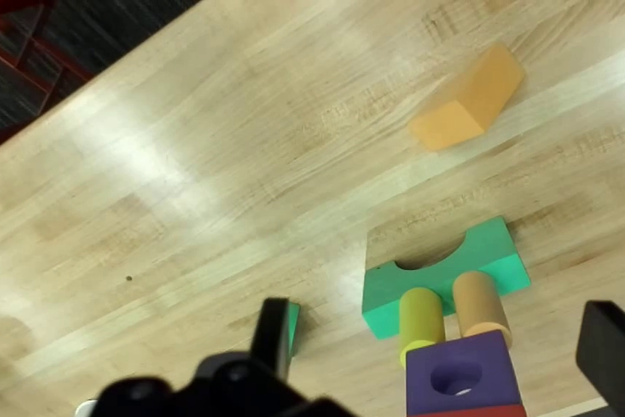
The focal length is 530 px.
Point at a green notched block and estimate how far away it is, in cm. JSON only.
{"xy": [487, 254], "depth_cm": 47.9}
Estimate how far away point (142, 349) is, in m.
0.65
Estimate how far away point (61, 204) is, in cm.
55.8
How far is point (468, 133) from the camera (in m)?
0.44
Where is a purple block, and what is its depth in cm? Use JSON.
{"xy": [452, 367], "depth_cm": 39.6}
